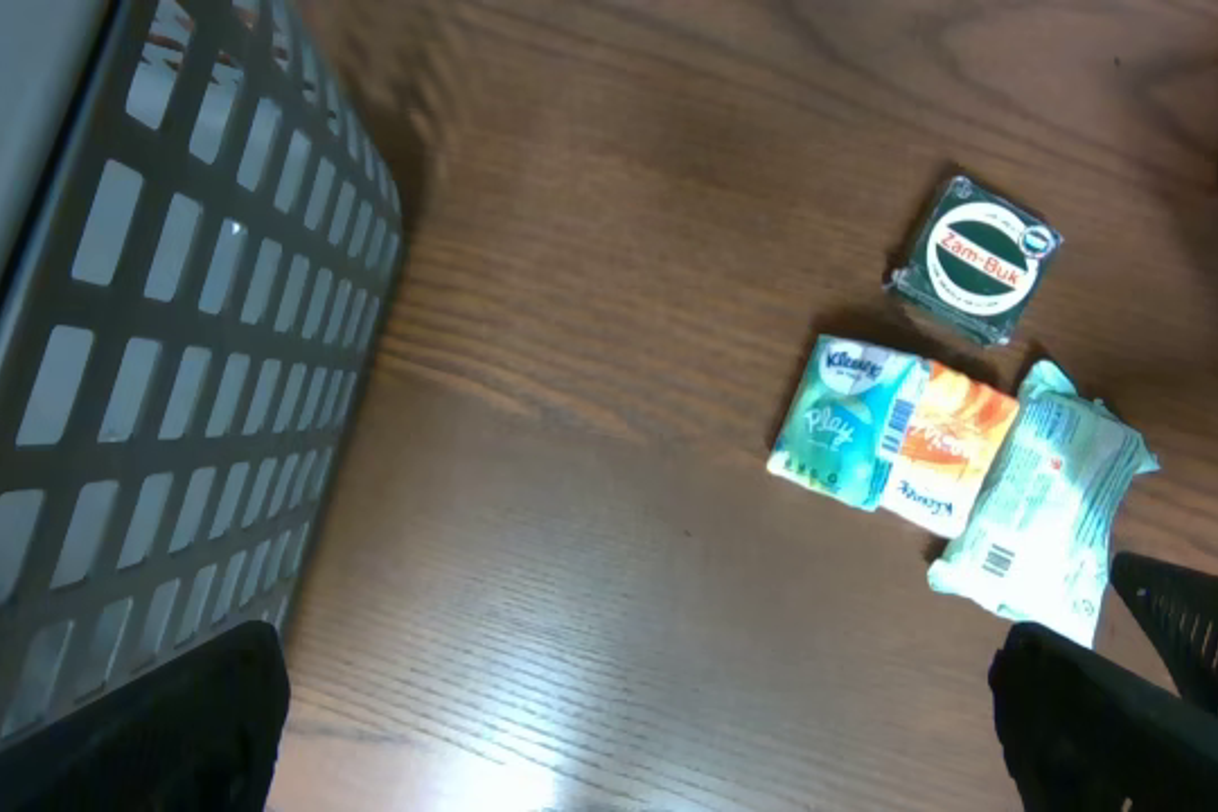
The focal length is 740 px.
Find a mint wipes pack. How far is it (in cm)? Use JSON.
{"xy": [860, 386], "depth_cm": 34.2}
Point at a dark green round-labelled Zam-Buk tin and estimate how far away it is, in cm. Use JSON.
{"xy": [984, 246], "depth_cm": 35.9}
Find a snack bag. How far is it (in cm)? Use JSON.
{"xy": [966, 413], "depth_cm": 35.1}
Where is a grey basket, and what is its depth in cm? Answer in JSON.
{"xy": [168, 325], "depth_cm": 18.9}
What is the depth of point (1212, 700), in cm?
23.5
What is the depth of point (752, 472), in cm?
38.0
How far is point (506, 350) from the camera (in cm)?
38.5
